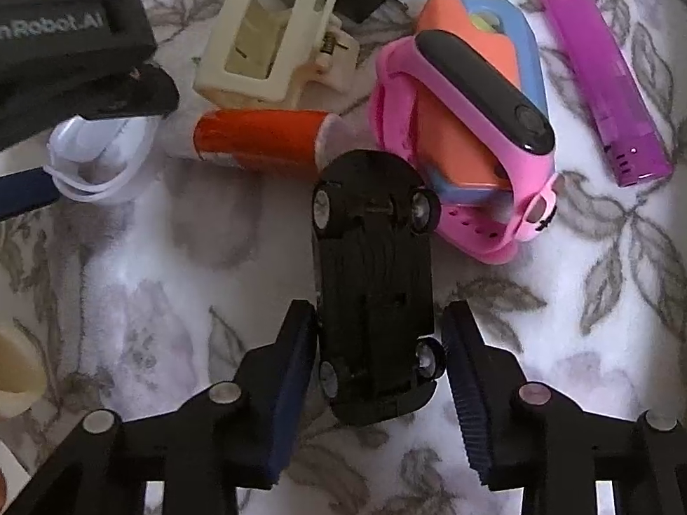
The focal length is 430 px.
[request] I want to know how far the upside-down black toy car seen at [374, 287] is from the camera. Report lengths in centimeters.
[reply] 10.8 centimeters
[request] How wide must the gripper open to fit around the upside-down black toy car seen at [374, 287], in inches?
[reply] 1.2 inches
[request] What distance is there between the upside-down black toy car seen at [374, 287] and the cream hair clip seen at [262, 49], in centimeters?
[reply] 9.2 centimeters
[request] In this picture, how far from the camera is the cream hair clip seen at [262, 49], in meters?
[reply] 0.143 meters
